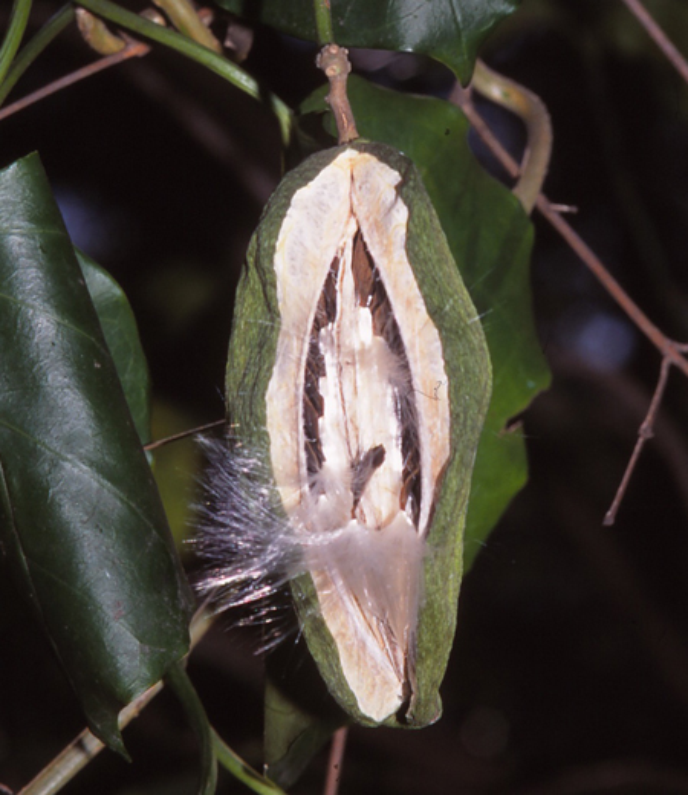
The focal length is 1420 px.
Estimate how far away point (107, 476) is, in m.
0.212
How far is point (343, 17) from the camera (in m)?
0.227
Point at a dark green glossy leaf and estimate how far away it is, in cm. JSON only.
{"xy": [480, 266], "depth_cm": 25.1}
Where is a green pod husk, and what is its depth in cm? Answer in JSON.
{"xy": [447, 390], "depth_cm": 19.3}
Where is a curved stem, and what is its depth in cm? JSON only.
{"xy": [532, 124], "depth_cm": 27.3}
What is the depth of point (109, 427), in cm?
21.3
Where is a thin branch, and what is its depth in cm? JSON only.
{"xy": [641, 441], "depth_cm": 25.5}
